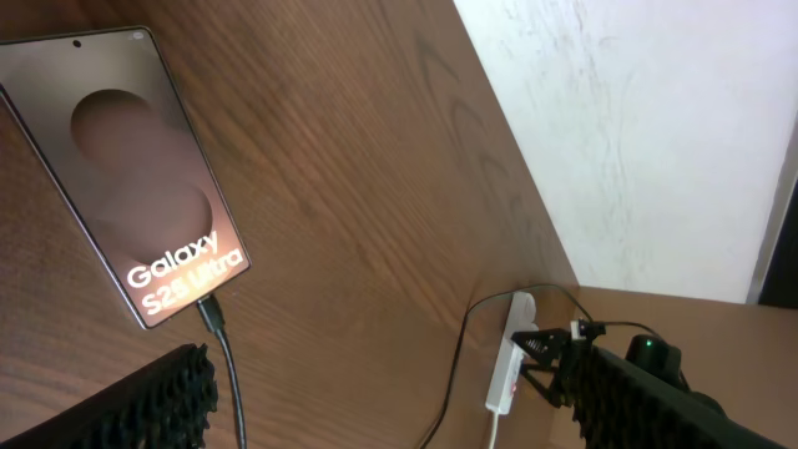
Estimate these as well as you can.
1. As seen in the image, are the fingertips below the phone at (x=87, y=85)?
Yes.
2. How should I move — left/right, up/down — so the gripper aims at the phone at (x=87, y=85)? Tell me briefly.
Correction is 16.3 centimeters left and 4.6 centimeters up.
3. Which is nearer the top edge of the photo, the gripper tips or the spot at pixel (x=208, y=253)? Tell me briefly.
The spot at pixel (x=208, y=253) is closer to the top edge than the gripper tips.
